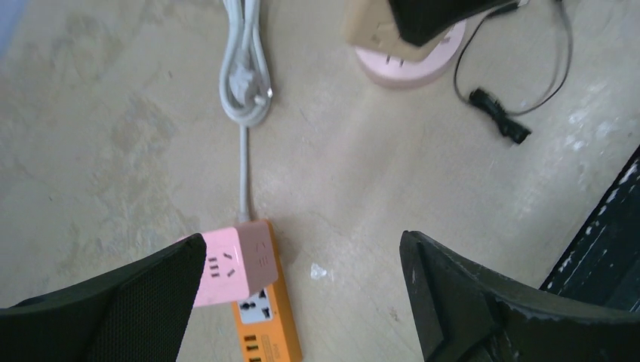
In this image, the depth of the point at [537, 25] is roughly 292 millimeters.
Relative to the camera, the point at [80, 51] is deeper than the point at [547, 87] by 122 millimeters.
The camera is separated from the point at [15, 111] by 436 millimeters.
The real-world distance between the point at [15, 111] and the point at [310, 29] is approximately 421 millimeters.
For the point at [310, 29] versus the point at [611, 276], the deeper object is the point at [310, 29].
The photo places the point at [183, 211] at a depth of 374 millimeters.
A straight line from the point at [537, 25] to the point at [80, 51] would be 523 millimeters long.
